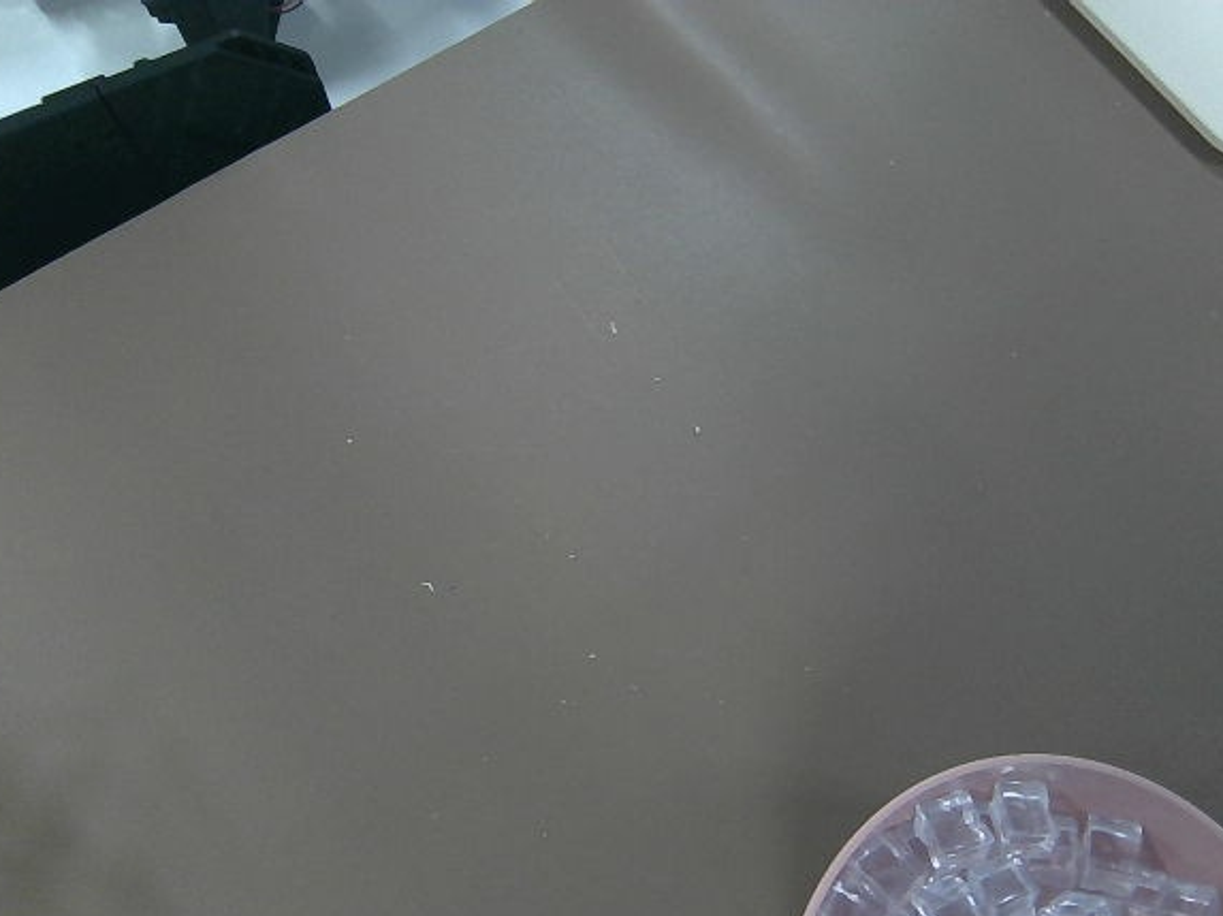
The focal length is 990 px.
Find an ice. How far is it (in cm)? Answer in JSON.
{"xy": [946, 823], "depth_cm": 38.8}
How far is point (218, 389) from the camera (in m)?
0.50
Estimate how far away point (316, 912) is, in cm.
42.6
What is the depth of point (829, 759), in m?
0.46
